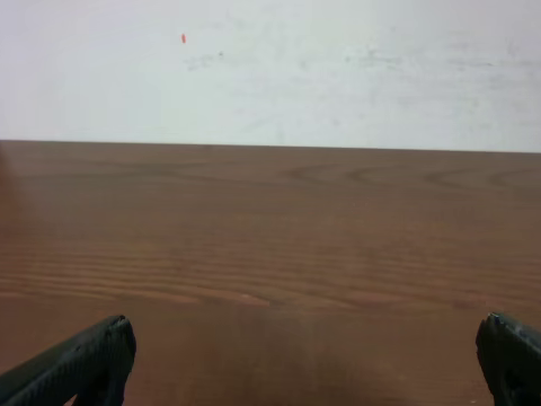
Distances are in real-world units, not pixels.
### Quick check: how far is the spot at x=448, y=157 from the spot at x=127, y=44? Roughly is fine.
It comes to 51 centimeters.

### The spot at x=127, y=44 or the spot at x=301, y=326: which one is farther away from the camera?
Probably the spot at x=127, y=44.

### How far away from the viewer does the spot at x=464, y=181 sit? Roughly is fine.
Looks like 49 centimeters.

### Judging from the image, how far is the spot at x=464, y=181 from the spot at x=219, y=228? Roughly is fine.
Somewhere around 34 centimeters.

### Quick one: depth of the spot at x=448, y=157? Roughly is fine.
It's roughly 55 centimeters from the lens.

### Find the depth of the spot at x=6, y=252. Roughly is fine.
40 centimeters from the camera.

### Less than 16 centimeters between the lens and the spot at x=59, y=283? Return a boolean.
False

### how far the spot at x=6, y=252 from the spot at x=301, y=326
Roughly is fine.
It's about 31 centimeters.

